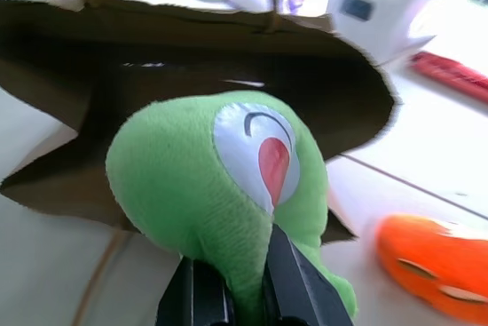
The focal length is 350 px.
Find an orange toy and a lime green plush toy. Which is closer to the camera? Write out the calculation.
Orange toy: pixel (437, 259), depth: about 19.3 cm
Lime green plush toy: pixel (207, 169), depth: about 6.6 cm
Depths: 6.6 < 19.3
Answer: lime green plush toy
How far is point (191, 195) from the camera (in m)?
0.067
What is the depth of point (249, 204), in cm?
6.7
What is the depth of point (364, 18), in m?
0.376
